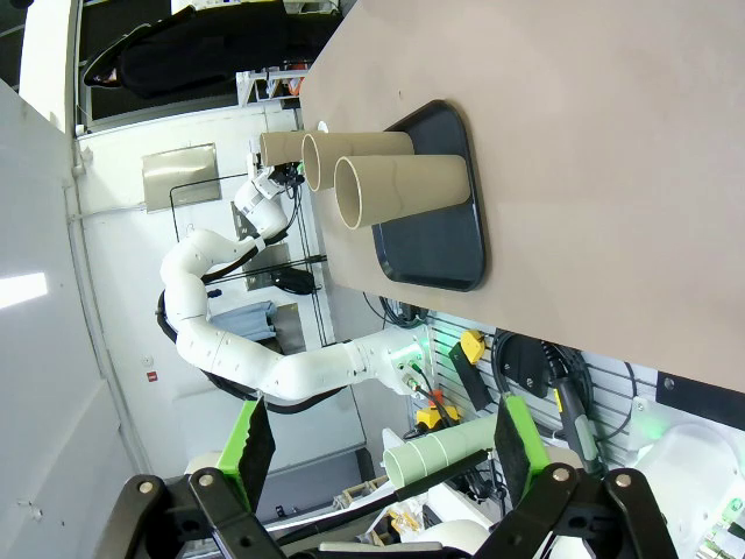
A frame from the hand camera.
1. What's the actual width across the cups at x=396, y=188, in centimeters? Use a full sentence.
The physical width of the cups at x=396, y=188 comes out to 7.3 cm.
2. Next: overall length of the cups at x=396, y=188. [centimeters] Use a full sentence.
The longest visible dimension of the cups at x=396, y=188 is 16.7 cm.
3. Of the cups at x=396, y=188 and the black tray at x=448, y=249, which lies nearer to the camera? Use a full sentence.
Out of the cups at x=396, y=188 and the black tray at x=448, y=249, closest to the camera is the cups.
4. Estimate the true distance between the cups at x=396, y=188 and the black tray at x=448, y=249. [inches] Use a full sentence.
The black tray at x=448, y=249 lies at a distance from the cups at x=396, y=188 of about 6.8 in.
